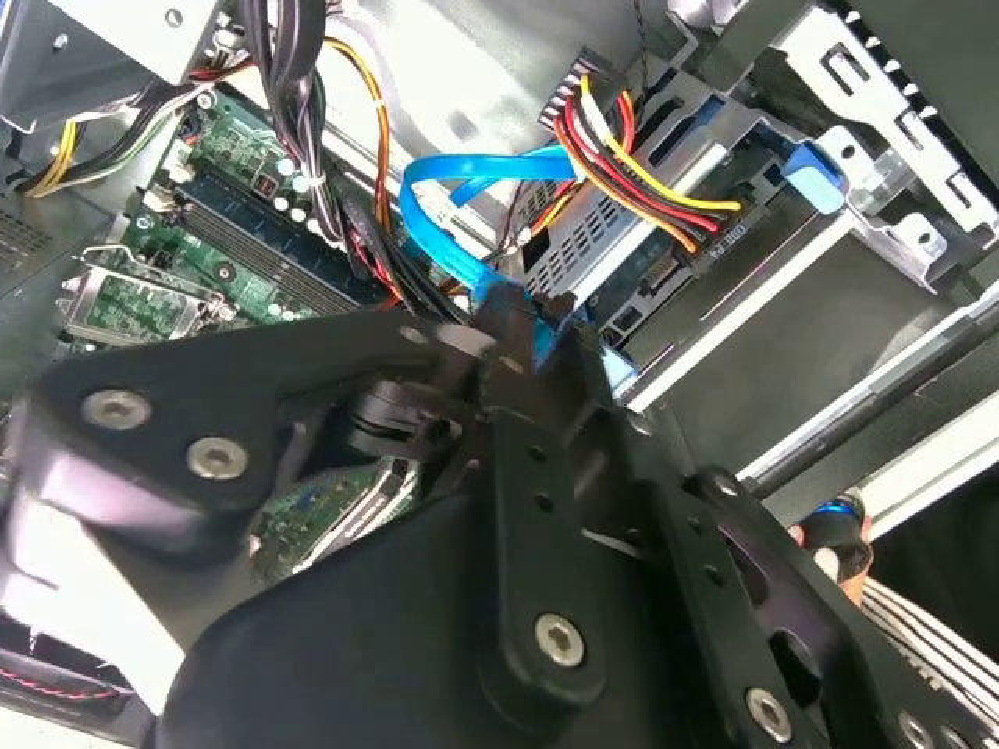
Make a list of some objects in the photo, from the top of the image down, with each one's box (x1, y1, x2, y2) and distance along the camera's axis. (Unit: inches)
- black cable bundle: [239, 0, 468, 321], 8.3 in
- green motherboard: [59, 91, 382, 582], 12.1 in
- black cable bundle: [62, 100, 164, 183], 10.9 in

